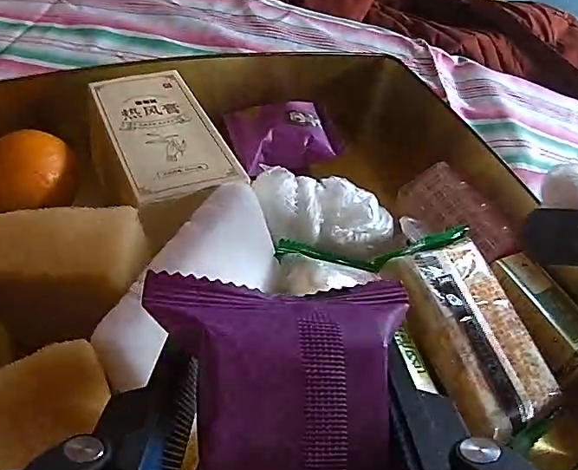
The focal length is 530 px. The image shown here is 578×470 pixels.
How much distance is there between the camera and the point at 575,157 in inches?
16.79

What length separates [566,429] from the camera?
228 millimetres

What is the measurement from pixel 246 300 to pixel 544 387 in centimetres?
16.6

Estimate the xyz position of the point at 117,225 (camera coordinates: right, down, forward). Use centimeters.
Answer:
(-6.2, -0.3, 18.7)

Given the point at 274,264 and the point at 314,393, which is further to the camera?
the point at 274,264

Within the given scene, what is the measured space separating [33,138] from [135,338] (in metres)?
0.129

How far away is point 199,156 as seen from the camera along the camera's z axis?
23.3cm

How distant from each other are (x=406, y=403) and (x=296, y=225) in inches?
6.34

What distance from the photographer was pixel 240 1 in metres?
0.474

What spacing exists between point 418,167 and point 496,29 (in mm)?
391

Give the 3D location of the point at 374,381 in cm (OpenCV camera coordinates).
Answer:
(1.5, 2.6, 9.2)

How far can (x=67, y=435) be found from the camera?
0.137 meters

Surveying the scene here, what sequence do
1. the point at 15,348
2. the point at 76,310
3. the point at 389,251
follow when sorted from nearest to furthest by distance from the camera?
the point at 76,310 → the point at 15,348 → the point at 389,251

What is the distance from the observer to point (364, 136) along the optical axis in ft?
1.176

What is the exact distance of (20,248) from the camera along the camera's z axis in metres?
0.171

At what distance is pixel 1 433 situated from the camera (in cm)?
13.1

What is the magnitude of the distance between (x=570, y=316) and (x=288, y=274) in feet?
0.458

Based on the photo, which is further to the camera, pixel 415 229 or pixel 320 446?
pixel 415 229

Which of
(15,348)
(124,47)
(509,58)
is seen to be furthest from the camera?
(509,58)

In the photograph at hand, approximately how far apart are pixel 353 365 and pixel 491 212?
0.675ft

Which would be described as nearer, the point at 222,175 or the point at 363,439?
the point at 363,439

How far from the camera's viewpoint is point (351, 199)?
25.7cm

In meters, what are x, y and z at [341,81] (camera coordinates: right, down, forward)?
(0.036, -0.102, 0.344)
